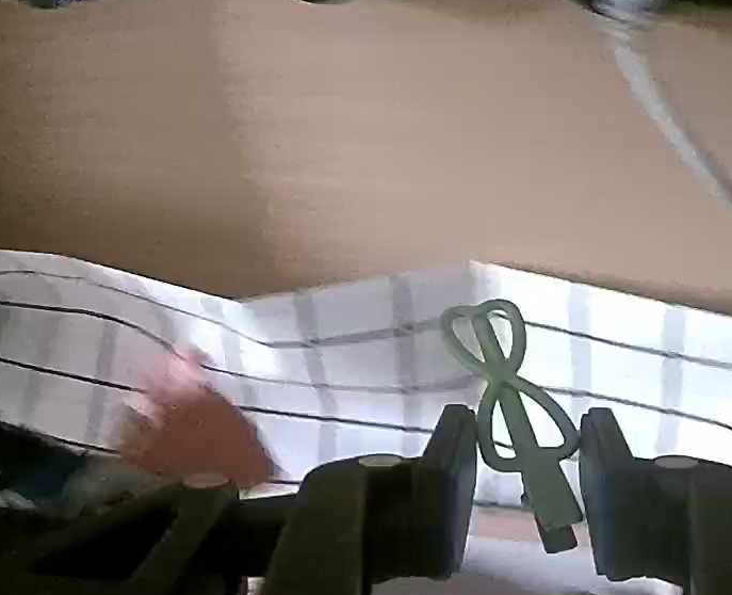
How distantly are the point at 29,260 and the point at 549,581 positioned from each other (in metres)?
0.34

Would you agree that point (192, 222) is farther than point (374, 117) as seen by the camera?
Yes

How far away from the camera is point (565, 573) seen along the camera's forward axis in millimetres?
385

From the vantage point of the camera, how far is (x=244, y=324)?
0.40 m

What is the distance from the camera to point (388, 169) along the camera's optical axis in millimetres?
390

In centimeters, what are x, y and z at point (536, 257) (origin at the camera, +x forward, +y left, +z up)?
(38.8, -8.4, 2.0)

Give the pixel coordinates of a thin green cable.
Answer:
(514,404)

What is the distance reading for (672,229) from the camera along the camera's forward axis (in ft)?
1.17

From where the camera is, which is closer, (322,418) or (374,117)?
(374,117)

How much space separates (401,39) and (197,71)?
11.2 centimetres

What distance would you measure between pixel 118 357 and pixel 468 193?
23.7 centimetres

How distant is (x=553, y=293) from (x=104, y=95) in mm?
266

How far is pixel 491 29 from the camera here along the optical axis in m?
0.34

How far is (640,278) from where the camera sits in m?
0.38

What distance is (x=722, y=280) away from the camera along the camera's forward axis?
1.186 feet

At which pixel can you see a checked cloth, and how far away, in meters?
[354,351], 0.407 meters

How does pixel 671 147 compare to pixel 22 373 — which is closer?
pixel 671 147

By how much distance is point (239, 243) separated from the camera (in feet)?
1.44

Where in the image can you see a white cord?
[673,116]

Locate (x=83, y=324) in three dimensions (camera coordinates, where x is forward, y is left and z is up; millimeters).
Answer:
(476, 178, -19)
